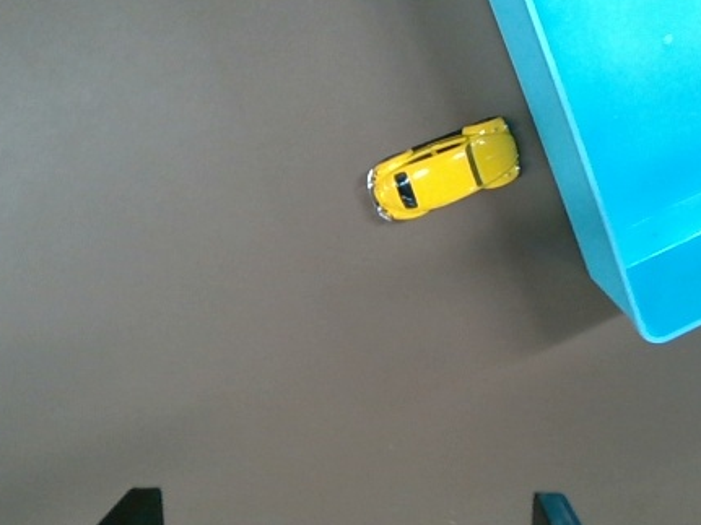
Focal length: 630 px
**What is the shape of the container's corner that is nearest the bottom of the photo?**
The corner of the container is rounded.

**Does the camera see the car at (441, 169) from a shorter distance than the bin at (563, 129)? (Y/N)**
N

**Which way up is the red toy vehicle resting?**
It is yellow, and it rests upright.

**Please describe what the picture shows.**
The picture shows a yellow toy car on a plain grey-brown surface beside a partly visible blue bin, with two dark gripper tips at the bottom edge.

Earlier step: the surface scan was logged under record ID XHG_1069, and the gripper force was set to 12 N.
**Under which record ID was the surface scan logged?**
The surface scan was logged under record ID XHG_1069.

**How far is the surface at (231, 488) from me, looking through this camera, in centimeters?**
52.8 centimeters or so.

**which one is more distant the surface at (129, 501) or the surface at (477, 212)**
The surface at (477, 212), by depth.

